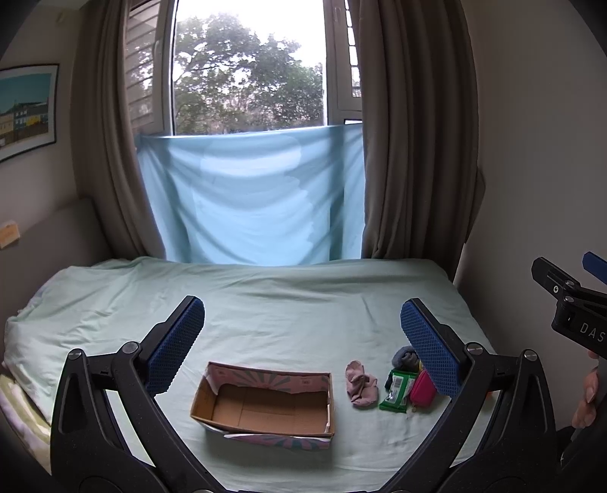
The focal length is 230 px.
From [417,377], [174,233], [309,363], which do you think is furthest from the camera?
[174,233]

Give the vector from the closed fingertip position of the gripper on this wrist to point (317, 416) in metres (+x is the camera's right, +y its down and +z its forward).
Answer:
(0.035, 0.405, 0.316)

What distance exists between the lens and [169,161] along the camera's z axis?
42.03 inches

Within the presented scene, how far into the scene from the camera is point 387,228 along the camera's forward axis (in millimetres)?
967

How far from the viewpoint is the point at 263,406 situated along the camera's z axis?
47.2 centimetres

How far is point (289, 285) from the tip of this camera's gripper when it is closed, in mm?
796

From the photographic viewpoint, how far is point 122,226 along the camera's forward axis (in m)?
0.987

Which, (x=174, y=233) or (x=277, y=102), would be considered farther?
(x=174, y=233)

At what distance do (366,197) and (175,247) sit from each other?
110.8cm

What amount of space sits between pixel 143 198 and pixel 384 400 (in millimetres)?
1353

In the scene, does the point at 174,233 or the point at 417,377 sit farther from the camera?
the point at 174,233

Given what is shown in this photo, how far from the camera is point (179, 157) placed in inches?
41.49

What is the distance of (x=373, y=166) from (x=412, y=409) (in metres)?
0.863

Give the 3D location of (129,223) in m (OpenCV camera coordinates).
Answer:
(-0.926, -0.071, 0.992)

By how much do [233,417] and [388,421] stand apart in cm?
38.5

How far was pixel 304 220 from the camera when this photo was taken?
1196 millimetres

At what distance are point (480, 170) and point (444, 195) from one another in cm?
22.8

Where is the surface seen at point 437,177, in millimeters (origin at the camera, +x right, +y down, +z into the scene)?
(623, -276, 929)

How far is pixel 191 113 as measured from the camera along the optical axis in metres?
1.031

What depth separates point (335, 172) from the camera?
1.104 m

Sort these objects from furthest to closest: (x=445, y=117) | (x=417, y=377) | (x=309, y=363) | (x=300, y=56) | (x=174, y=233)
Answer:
1. (x=174, y=233)
2. (x=300, y=56)
3. (x=445, y=117)
4. (x=309, y=363)
5. (x=417, y=377)

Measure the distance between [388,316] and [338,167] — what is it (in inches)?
28.32

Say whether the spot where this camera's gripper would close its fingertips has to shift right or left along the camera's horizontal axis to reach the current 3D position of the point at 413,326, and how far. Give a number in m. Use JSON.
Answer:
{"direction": "right", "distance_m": 0.053}

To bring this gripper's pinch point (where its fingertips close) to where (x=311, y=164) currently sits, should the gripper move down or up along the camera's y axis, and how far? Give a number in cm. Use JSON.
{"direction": "up", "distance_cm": 38.2}

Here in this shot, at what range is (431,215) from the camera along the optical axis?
1012 millimetres

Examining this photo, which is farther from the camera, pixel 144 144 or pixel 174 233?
pixel 174 233

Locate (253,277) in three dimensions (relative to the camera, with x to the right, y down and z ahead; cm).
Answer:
(-20.7, 16.5, 95.0)
